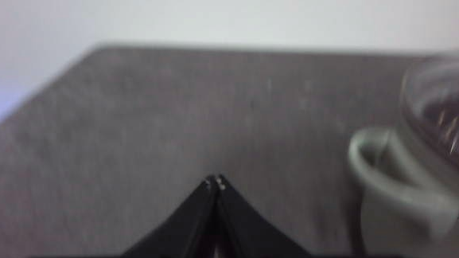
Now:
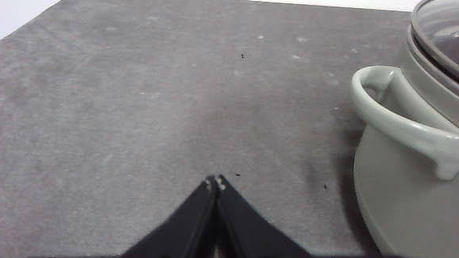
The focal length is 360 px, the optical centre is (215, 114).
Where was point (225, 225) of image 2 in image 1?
on the gripper
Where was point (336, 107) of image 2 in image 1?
[344, 152]
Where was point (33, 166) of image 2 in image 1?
[60, 219]
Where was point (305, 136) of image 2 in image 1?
[315, 183]
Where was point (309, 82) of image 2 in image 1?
[317, 128]
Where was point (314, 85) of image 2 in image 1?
[322, 131]
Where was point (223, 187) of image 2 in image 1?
on the gripper
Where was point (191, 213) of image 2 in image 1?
on the gripper
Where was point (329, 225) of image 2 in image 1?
out of view
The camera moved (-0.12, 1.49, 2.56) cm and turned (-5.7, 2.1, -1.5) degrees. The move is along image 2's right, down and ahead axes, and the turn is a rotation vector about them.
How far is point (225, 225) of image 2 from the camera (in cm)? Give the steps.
Same point in image 1: it moves with the camera, so can't triangulate
Depth ≈ 9.7 cm
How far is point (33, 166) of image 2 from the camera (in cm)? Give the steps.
Same point in image 1: (60, 219)
Lens distortion: small
With the camera's turn undone = (60, 219) rotated by (5.7, -2.1, 1.5) degrees = (46, 178)
Parallax in x = 46 − 33 = 13 px
Pixels from centre = 46 − 215 = -169 px
Depth = (focal length × move right − pixels from centre × move ahead) / parallax = (360 × (-0.12) − (-169) × 2.56) / 13 = (-43.2 − (-432.64)) / 13 = 389.44 / 13 = 30.0 cm
